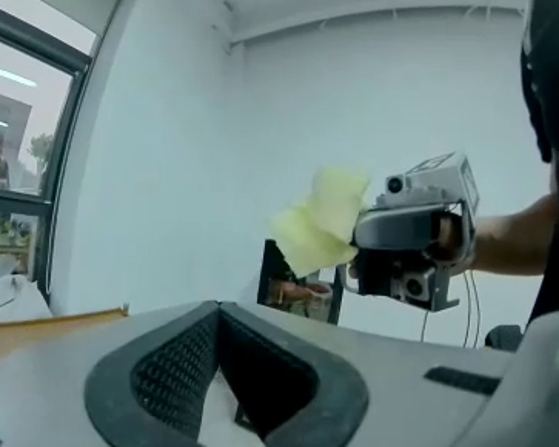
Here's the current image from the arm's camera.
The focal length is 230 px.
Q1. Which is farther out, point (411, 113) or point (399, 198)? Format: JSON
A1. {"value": "point (411, 113)"}

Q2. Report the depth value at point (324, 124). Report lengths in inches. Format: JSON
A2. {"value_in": 62.5}

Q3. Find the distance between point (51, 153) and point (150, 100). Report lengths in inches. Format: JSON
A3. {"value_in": 23.8}

